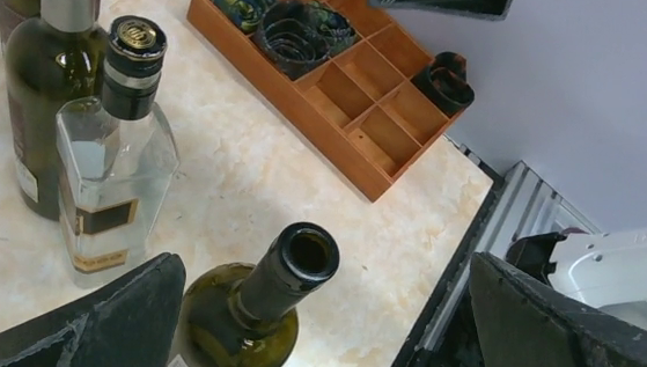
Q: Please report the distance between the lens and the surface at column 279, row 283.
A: Looks like 8 in.
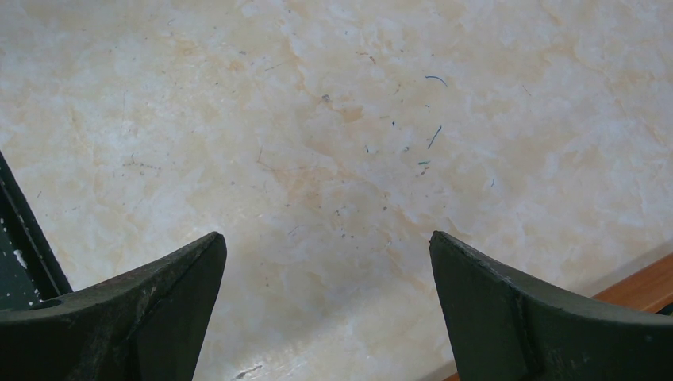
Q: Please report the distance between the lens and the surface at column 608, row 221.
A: Looks like 12 in.
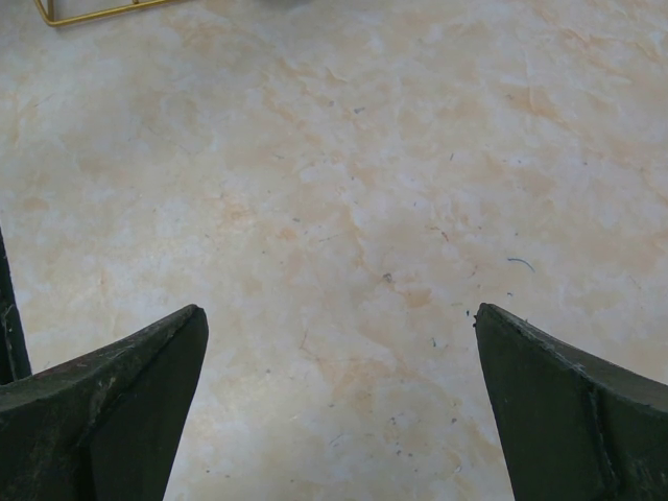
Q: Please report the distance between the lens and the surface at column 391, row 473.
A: Looks like 12 in.
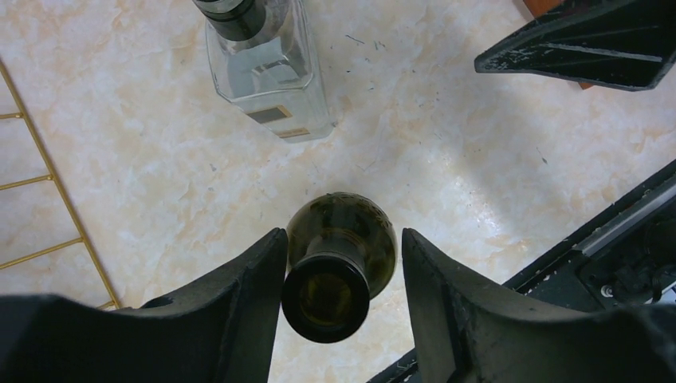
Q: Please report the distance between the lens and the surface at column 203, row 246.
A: Looks like 16 in.
